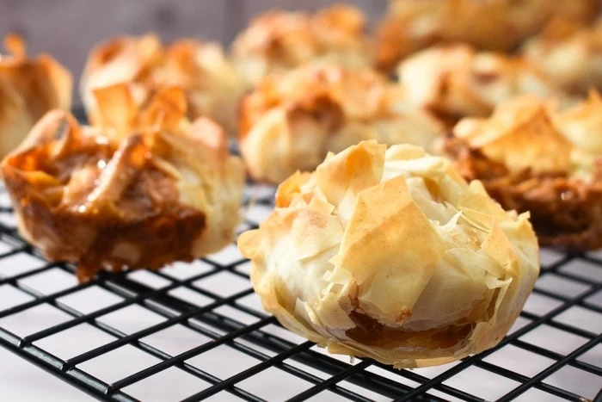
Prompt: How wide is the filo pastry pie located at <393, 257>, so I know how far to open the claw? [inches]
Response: Roughly 2.9 inches.

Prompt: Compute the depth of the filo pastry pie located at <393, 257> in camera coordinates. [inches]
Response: The filo pastry pie located at <393, 257> sits about 12.9 inches away.

